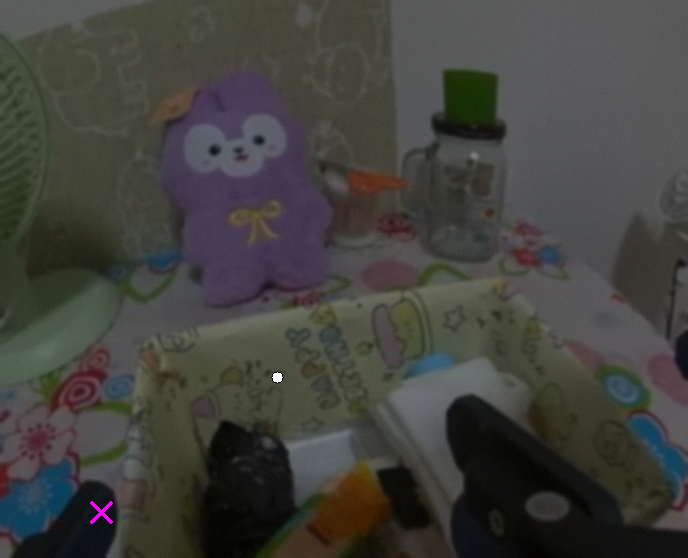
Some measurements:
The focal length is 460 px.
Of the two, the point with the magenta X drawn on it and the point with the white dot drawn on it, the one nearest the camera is the point with the magenta X drawn on it.
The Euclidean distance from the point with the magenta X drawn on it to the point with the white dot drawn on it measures 14 centimetres.
